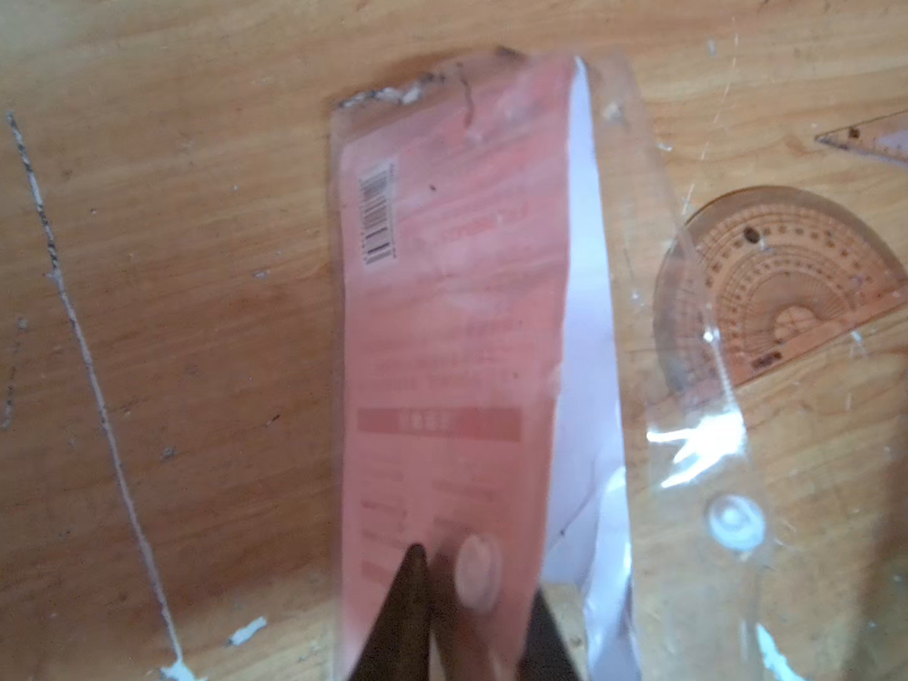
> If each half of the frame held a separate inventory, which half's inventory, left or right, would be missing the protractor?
Left.
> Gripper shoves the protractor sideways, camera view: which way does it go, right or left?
Right.
